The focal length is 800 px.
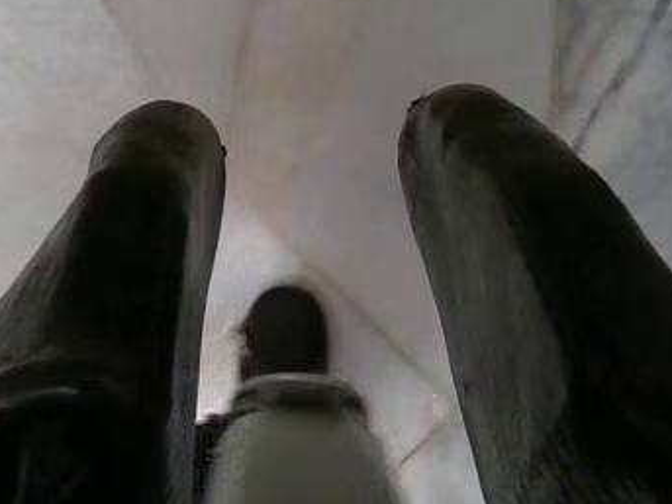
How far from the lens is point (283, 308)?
650mm

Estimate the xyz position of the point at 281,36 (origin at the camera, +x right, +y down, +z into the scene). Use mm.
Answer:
(-45, -179, 647)

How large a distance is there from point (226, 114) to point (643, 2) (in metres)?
0.36

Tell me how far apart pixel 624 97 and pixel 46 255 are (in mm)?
664

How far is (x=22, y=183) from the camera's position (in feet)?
2.10

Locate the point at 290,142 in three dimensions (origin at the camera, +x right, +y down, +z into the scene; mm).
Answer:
(-38, -91, 652)

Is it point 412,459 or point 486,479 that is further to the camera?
point 412,459

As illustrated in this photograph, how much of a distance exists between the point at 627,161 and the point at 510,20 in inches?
5.95

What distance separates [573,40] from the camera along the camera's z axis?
667 mm

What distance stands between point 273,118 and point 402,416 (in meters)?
0.27

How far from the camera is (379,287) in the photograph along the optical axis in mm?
660

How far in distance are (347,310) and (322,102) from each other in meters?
0.17

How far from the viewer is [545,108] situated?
66.8 centimetres

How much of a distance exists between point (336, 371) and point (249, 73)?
0.26 meters

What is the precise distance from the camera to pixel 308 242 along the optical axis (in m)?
0.66

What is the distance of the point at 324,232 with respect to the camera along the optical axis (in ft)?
2.15

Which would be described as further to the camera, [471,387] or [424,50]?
[424,50]

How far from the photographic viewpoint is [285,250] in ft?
2.15

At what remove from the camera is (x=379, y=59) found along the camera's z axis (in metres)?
0.65

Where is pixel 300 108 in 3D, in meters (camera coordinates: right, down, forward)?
(-0.029, -0.118, 0.651)
